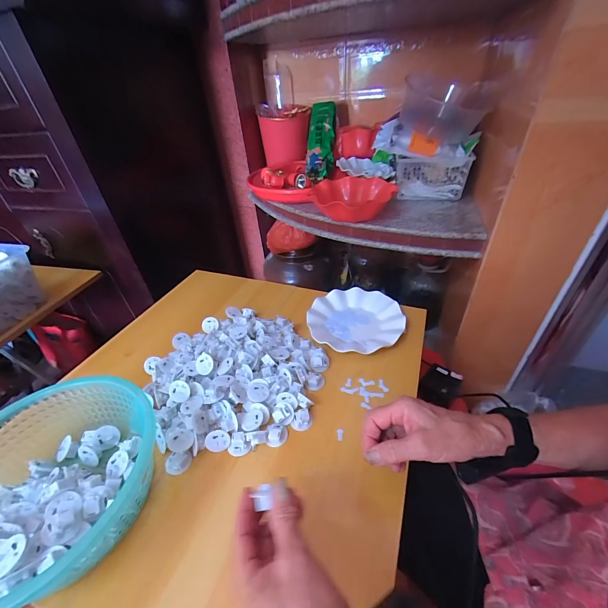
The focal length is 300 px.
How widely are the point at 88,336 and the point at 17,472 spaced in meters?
0.869

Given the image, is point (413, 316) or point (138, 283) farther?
point (138, 283)

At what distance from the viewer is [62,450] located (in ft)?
1.355

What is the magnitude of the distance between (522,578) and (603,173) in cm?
63.7

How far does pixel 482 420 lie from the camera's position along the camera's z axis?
30.9 centimetres

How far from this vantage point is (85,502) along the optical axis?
0.332 metres

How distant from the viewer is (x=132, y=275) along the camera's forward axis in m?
0.836

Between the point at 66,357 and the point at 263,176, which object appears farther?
the point at 66,357

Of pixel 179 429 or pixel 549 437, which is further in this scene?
pixel 179 429

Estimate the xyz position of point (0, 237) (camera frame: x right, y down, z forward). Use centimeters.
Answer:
(-103.8, -22.9, 101.9)

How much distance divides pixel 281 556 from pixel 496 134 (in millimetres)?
961

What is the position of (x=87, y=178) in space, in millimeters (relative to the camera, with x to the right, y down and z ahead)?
(-502, -290, 691)

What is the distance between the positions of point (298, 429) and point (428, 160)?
0.755 metres

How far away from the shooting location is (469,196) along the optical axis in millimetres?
820

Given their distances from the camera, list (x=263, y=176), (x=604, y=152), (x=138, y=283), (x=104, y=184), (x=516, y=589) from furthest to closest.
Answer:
(x=104, y=184), (x=263, y=176), (x=138, y=283), (x=604, y=152), (x=516, y=589)

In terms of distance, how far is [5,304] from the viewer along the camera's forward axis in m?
0.661

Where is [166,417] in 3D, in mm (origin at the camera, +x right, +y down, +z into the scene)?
(-200, 165, 435)

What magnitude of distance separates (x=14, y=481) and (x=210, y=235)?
1.055 m

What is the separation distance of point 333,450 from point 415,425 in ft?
0.450

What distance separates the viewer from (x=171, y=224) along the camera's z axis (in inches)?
48.51

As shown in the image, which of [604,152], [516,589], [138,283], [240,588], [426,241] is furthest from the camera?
[138,283]

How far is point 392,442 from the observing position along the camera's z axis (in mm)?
315

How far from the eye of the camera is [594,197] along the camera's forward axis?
1.814 ft
